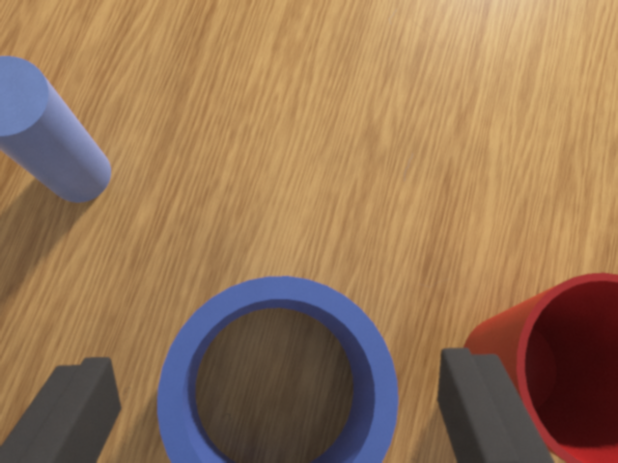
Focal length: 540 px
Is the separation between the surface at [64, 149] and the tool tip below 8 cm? Nope.
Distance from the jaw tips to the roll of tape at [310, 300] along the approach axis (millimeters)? 90 mm in the pointing direction.
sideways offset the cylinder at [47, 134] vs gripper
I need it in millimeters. 89 mm to the left, roughly.
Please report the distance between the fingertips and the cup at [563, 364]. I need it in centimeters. The fingertips are 19.5 cm from the cup at [563, 364].
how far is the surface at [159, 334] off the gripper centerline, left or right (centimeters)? Roughly 6.4 cm to the left for the surface at [159, 334].
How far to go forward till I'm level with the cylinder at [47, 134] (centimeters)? I'd say 9.5 cm.
